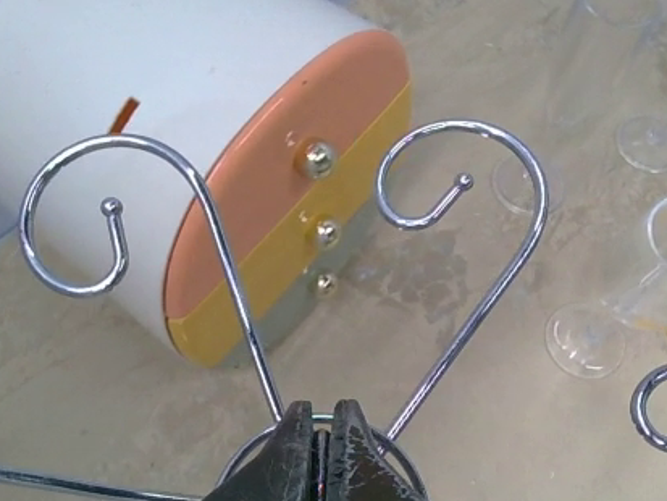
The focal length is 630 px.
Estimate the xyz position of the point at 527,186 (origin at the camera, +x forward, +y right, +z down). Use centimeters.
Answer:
(58.8, 18.2, -5.9)

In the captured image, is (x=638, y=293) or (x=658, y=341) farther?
(x=658, y=341)

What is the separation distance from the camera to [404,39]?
67.4 cm

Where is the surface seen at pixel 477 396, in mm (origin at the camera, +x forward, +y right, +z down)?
(494, 116, 118)

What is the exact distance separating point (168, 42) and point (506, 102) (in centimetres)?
40.3

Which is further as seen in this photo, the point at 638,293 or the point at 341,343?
the point at 341,343

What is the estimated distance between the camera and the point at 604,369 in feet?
1.653

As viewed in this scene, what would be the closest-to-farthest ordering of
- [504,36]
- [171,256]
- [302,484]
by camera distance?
[302,484] → [171,256] → [504,36]

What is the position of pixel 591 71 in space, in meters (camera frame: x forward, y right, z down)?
(0.444, 0.182, -0.125)

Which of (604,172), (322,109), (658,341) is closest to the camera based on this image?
(322,109)

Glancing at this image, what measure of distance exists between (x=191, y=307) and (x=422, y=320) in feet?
0.790

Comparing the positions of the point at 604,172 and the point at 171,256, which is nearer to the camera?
the point at 171,256

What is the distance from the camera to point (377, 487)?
89 millimetres

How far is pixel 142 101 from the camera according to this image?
31.7 cm

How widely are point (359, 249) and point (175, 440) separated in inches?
8.70

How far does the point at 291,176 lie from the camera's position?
0.349 metres

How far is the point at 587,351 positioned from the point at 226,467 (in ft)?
1.005

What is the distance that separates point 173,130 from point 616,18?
30.8cm

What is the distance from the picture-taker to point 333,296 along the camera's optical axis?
53.6cm

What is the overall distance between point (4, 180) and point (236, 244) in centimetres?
14.7

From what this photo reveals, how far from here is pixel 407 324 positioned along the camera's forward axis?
1.720 ft

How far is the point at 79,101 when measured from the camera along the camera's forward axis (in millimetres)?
327

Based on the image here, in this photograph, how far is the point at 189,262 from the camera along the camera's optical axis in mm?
315
